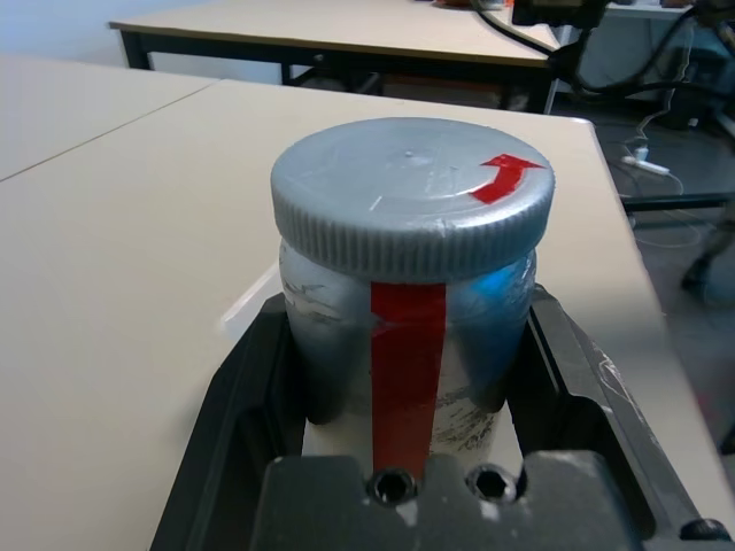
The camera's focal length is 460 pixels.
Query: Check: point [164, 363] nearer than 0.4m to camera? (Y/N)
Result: Y
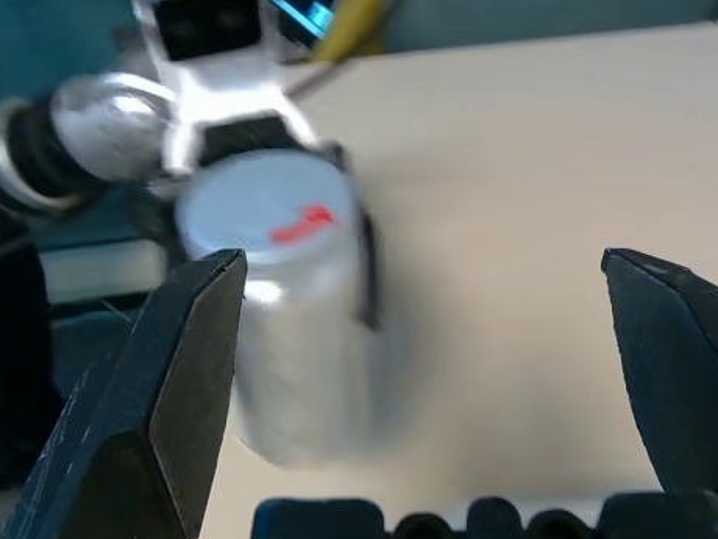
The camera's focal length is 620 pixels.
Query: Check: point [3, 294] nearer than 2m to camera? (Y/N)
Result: Y
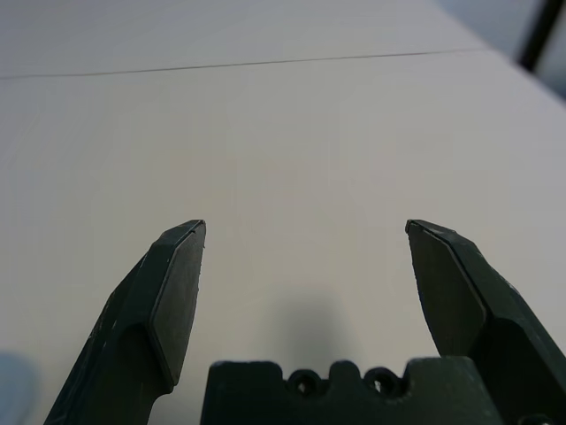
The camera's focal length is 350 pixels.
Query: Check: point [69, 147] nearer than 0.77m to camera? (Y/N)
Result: Y
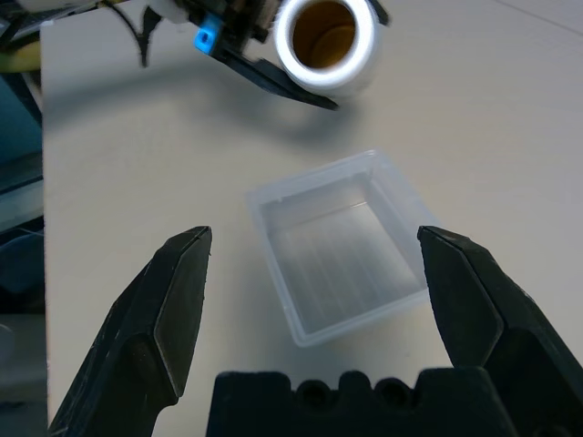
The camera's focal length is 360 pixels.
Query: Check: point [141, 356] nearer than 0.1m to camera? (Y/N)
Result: Y
